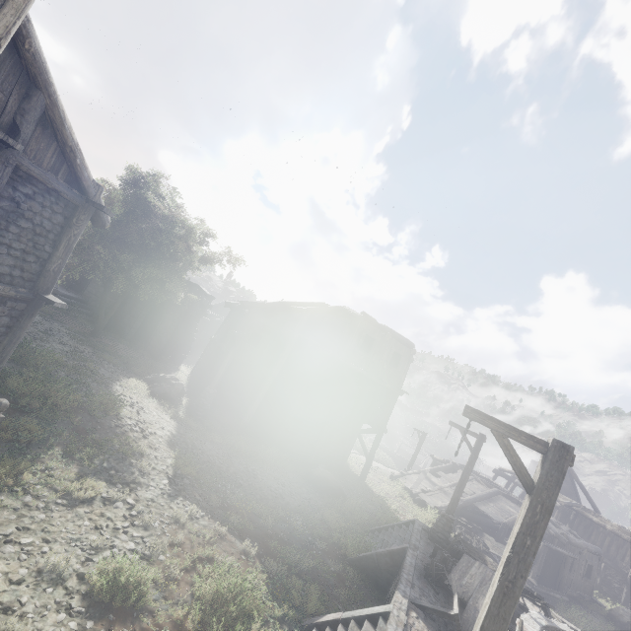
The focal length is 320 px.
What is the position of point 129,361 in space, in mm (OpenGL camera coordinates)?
(-11284, -2784, -19156)

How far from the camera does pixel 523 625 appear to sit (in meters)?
7.59

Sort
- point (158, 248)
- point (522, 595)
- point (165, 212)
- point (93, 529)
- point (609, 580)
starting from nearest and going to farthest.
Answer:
1. point (93, 529)
2. point (522, 595)
3. point (165, 212)
4. point (158, 248)
5. point (609, 580)

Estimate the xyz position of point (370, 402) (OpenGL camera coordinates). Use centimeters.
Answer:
(371, -592, -2139)

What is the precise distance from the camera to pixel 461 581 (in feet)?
31.1

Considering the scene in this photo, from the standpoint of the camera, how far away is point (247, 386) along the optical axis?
22.9m

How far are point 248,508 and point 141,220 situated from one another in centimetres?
1550

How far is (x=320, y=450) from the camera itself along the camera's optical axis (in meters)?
20.1

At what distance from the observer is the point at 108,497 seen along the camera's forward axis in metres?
8.38

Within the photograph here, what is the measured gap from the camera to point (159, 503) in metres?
9.16

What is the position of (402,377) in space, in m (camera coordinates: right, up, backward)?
(5.48, -3.87, -19.81)

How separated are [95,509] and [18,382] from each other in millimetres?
5611

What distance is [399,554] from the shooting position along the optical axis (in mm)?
10852

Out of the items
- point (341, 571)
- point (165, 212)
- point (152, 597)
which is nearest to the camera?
point (152, 597)

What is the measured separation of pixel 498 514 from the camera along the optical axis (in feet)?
72.0

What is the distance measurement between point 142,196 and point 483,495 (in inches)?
1219

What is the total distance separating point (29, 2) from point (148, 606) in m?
9.98

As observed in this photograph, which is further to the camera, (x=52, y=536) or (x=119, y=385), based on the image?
(x=119, y=385)

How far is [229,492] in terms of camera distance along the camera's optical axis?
37.5ft

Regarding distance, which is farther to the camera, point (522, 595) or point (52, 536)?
point (522, 595)

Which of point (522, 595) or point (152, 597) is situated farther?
point (522, 595)

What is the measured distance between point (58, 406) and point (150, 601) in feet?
23.2

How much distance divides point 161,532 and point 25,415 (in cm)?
544
